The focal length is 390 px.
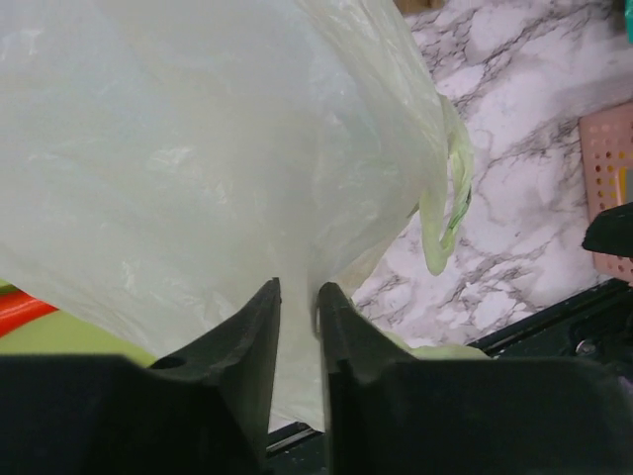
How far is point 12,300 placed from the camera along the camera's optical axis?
324 mm

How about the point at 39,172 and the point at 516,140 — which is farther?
the point at 516,140

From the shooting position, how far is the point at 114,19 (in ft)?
0.711

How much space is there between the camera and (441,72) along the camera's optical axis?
39.9cm

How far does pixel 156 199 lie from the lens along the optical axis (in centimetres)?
23.0

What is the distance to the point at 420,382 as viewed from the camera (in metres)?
0.033

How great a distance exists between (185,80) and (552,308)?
48.6cm

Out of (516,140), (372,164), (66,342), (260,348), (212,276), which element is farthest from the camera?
(516,140)

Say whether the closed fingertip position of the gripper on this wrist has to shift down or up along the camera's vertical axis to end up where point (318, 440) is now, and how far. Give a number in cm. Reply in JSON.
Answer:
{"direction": "down", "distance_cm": 21.3}

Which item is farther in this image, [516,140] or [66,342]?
[516,140]

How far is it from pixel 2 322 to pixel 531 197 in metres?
0.543

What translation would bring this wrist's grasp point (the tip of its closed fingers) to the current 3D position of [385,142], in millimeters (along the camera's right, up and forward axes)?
(43, 74, 65)

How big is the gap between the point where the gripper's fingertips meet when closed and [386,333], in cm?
31.2

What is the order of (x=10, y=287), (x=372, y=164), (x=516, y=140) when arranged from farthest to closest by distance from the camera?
1. (x=516, y=140)
2. (x=10, y=287)
3. (x=372, y=164)

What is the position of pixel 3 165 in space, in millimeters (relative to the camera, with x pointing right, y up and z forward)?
(-172, 42, 208)

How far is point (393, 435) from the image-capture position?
1.44 inches

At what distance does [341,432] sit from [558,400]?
0.038 meters

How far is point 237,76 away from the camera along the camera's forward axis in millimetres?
222

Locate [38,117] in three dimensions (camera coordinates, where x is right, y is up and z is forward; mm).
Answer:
(-158, 70, 215)

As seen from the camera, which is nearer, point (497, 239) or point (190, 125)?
point (190, 125)

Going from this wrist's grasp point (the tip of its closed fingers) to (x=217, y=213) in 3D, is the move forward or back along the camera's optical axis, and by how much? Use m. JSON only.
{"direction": "forward", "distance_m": 0.083}

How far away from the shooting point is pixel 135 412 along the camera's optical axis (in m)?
0.036

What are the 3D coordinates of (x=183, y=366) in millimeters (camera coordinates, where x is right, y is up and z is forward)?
(-25, -23, 70)

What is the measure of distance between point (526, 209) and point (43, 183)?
18.17 inches

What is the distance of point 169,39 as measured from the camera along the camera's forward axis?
0.218 meters

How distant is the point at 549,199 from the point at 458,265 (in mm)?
136

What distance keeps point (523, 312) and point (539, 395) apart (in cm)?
50.6
